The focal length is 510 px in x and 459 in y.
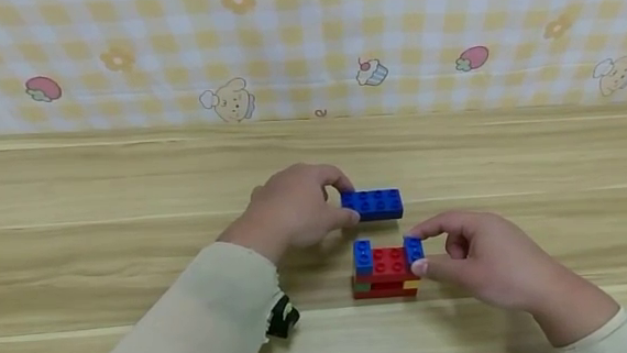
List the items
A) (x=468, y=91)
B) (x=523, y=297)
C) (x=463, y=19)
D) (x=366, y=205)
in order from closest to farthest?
(x=523, y=297) → (x=366, y=205) → (x=463, y=19) → (x=468, y=91)

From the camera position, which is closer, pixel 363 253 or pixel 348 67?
pixel 363 253

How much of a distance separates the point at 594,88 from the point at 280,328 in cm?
55.1

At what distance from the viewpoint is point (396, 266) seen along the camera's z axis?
47.0 cm

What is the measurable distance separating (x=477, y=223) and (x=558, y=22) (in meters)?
0.331

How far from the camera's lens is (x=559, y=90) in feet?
2.224

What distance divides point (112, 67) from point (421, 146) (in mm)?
375

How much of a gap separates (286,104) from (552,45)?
340 mm

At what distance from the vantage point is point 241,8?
56.7 cm

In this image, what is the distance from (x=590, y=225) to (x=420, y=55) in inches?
11.76

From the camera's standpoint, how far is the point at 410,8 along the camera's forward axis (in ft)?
1.918

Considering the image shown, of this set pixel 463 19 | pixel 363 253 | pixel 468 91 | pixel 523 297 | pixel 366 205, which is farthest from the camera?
pixel 468 91

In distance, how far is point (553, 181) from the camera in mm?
589

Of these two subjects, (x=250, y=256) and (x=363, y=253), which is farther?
(x=363, y=253)

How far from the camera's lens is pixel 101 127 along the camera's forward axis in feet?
2.272

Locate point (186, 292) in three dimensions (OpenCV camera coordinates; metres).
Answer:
(-0.090, 0.092, 0.367)

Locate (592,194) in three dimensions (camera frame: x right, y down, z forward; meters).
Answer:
(0.329, 0.022, 0.577)

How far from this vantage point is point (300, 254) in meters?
0.545

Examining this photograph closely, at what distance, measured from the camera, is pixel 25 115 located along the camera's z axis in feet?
2.196

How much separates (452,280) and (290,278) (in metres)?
0.179

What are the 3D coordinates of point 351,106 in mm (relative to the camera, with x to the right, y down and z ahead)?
(50, -102, 685)

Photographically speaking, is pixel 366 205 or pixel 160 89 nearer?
pixel 366 205

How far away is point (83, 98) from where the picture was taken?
65.2 centimetres
